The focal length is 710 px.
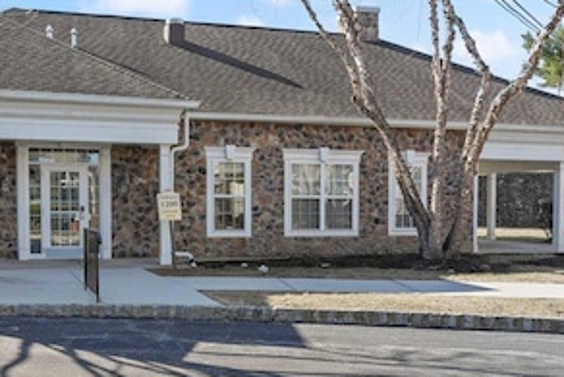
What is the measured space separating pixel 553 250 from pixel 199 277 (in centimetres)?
1231

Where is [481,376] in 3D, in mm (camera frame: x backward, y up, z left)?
(-7101, -1758, -1825)

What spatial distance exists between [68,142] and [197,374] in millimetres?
8226

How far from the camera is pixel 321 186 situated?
17.6 m

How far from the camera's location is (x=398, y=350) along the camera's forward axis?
807cm

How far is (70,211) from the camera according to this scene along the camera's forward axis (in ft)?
48.9

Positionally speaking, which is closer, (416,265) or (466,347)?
(466,347)

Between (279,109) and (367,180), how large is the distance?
2996 mm

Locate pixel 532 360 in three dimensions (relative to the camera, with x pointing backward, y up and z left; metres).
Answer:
(-8.00, -1.79, -2.55)

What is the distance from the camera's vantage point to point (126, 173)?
1541 centimetres

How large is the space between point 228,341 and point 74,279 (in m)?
4.49

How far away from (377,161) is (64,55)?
8.11m

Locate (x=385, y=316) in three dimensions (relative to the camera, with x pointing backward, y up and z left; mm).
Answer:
(-9849, -1700, -1330)

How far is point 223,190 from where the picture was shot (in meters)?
16.4

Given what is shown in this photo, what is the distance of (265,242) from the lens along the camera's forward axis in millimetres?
16838

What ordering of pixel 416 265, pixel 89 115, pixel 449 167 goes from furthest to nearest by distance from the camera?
pixel 449 167, pixel 416 265, pixel 89 115

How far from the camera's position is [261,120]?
54.6 feet

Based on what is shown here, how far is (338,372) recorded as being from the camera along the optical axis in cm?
684

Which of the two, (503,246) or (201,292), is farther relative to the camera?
(503,246)

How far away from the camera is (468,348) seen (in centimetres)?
842

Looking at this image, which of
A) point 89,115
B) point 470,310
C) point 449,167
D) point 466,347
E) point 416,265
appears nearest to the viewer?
point 466,347

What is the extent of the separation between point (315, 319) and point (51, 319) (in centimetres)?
349

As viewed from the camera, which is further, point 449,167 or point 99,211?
point 449,167
